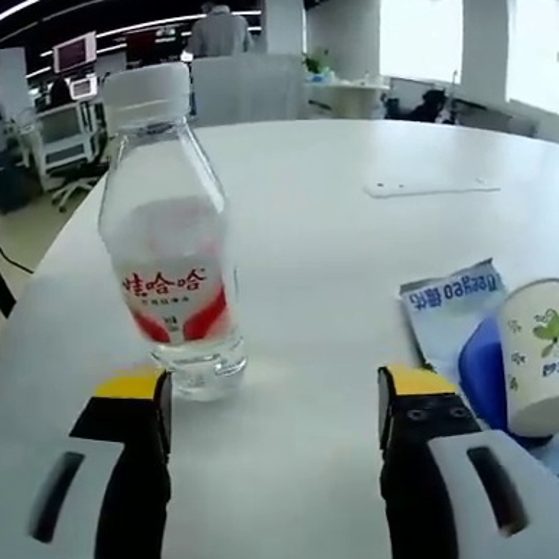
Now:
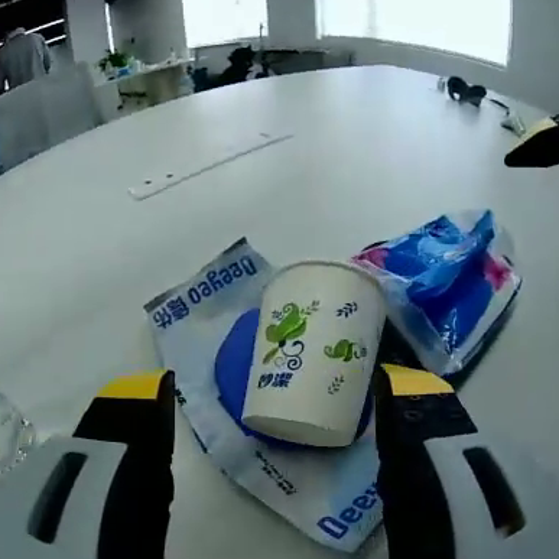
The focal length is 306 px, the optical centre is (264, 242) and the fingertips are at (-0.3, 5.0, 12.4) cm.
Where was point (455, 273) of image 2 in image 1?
out of view
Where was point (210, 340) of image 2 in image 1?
[458, 332]
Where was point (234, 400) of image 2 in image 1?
[478, 387]
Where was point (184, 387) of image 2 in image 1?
[434, 365]
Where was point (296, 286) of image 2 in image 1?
[550, 297]
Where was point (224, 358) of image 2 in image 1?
[470, 351]
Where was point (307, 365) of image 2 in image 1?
out of view
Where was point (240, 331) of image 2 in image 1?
[482, 333]
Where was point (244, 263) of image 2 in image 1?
[489, 279]
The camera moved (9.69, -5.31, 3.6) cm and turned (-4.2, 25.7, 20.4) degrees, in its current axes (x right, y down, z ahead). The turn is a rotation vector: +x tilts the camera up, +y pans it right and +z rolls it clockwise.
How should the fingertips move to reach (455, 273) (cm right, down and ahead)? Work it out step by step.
Same point in image 1: out of view, so can't triangulate
Depth ≈ 17.1 cm
Right of the camera ≈ 12.5 cm
Down from the camera ≈ 2.0 cm
From the fingertips = (right, down, depth) − fingertips = (12.5, 2.0, 17.1) − (-0.3, 5.0, 12.4) = (12.8, -3.0, 4.7) cm
Would closing now pinch that exact spot? no
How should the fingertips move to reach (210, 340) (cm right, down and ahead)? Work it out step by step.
Same point in image 1: (458, 332)
Lens distortion: too large to triangulate
Depth ≈ 19.9 cm
Right of the camera ≈ -3.7 cm
Down from the camera ≈ 6.6 cm
From the fingertips = (right, down, depth) − fingertips = (-3.7, 6.6, 19.9) − (-0.3, 5.0, 12.4) = (-3.4, 1.6, 7.5) cm
Would closing now pinch that exact spot? no
